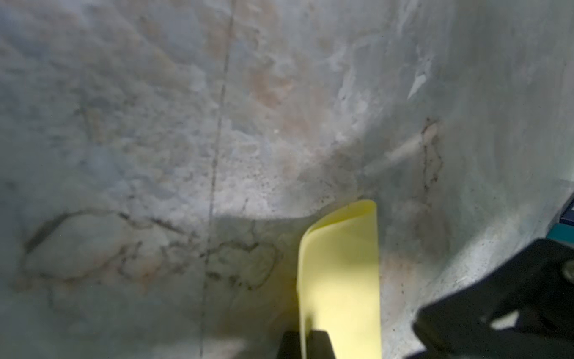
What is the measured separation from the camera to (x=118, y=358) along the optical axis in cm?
7.0

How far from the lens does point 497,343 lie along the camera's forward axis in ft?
0.227

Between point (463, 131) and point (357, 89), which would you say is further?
point (463, 131)

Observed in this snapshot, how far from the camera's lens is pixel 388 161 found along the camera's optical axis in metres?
0.104

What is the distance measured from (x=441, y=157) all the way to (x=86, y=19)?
12.6 cm

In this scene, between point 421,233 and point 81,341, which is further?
point 421,233

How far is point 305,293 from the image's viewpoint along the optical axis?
0.311ft

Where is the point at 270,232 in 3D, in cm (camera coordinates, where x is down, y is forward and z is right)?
(1.5, 8.4, -0.4)

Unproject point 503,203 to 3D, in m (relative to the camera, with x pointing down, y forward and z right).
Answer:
(0.014, 0.168, 0.135)

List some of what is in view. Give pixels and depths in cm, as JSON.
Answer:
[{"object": "yellow paper", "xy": [343, 277], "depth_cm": 10.3}]

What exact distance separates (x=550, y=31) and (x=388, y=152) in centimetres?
14.1

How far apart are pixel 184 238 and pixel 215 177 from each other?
1.6cm

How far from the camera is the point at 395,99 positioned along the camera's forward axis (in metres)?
0.100

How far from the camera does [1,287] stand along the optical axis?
2.22 inches

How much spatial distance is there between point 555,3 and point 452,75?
10.2 cm

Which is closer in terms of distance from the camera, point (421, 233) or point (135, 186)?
point (135, 186)

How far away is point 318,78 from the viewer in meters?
0.082

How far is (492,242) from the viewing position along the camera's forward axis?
0.560 feet
